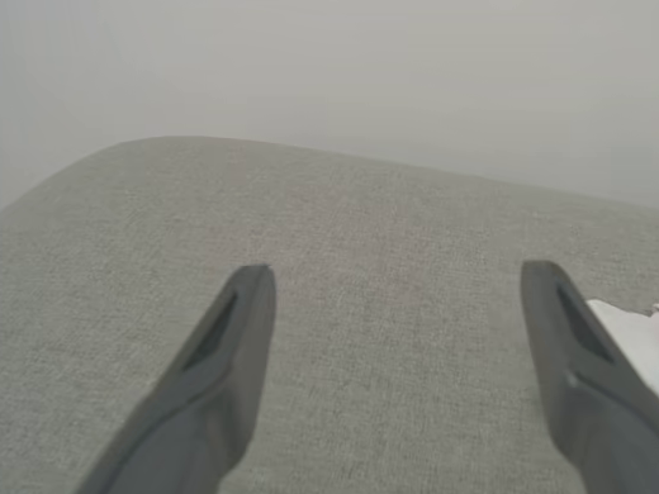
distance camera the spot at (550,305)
90 mm

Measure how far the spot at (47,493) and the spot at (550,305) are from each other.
211 mm

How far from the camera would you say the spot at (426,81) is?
664 mm

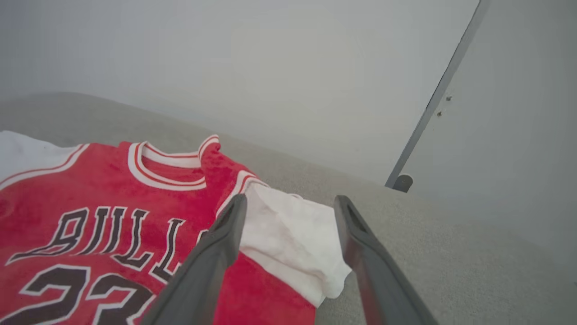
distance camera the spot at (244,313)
162 mm

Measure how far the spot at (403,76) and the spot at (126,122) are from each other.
537 mm

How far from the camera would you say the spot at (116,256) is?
182 mm

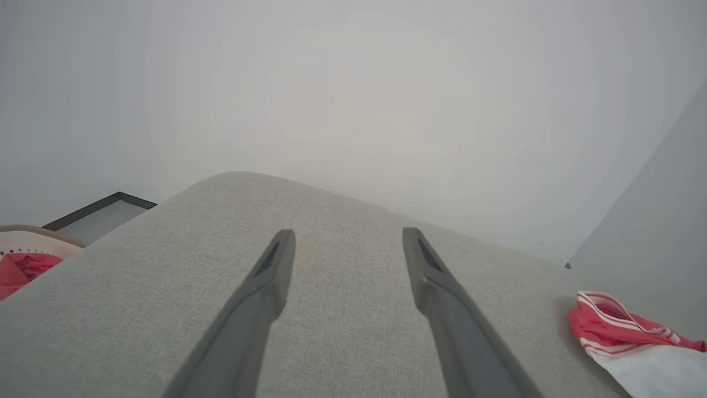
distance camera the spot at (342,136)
685 mm

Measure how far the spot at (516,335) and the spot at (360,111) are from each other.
546 mm

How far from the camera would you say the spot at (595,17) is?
500 mm

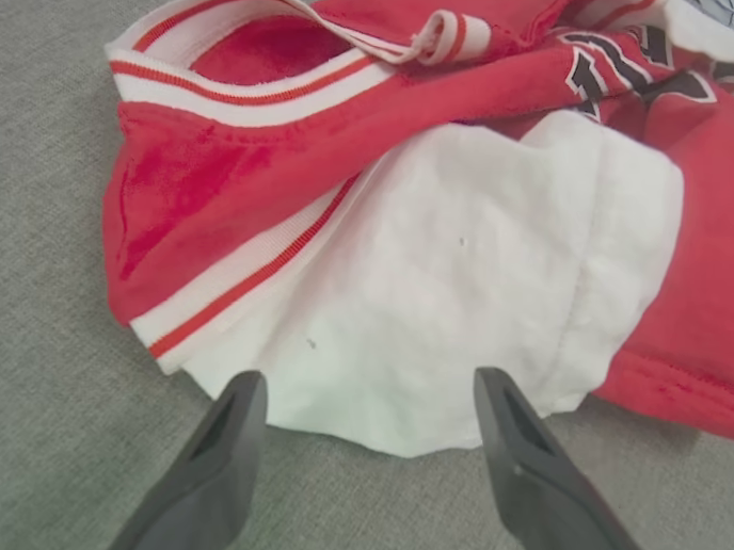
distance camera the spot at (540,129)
141 mm

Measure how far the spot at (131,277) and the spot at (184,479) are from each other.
68 mm

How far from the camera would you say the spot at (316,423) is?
140 mm

